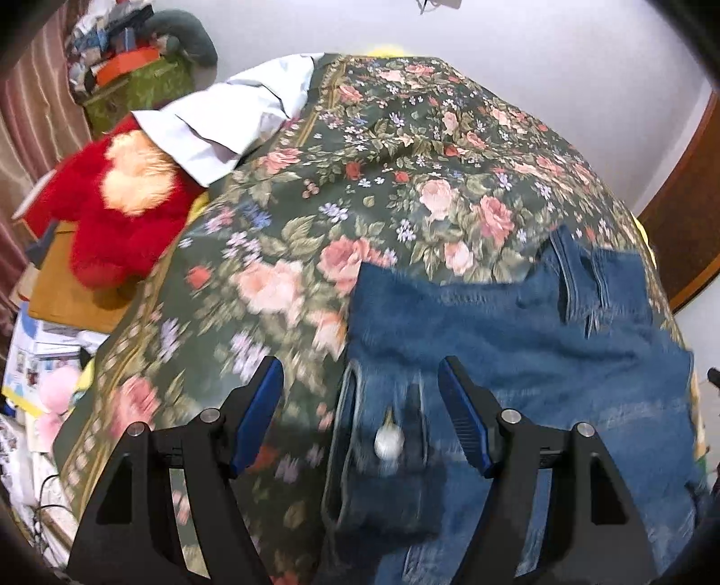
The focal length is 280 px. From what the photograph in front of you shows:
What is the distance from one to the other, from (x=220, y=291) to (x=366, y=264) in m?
0.107

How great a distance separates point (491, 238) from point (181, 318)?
0.298 meters

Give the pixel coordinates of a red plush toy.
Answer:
(121,216)

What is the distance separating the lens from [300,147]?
0.944 ft

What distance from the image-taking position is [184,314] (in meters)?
0.161

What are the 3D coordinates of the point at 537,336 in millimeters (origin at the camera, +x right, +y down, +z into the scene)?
(160, 43, 212)

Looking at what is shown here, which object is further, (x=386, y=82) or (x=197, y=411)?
(x=386, y=82)

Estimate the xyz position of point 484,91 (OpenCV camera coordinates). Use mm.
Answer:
(294, -474, 485)

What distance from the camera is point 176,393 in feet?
0.432

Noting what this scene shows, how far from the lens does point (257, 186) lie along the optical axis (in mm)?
233

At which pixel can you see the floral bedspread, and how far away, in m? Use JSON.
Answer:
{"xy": [369, 179], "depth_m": 0.293}

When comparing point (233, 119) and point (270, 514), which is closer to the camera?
point (270, 514)

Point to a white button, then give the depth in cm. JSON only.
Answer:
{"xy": [388, 443], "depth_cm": 13.6}

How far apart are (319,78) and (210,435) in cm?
58.1

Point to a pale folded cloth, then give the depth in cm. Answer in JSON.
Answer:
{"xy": [224, 121], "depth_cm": 31.2}

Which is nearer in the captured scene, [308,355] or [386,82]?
[308,355]

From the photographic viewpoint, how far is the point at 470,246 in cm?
27.4

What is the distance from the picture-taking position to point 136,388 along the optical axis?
0.428ft

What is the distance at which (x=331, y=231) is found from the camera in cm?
25.2

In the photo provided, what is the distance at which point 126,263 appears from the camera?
0.225 m

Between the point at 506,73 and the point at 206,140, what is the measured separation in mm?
1411
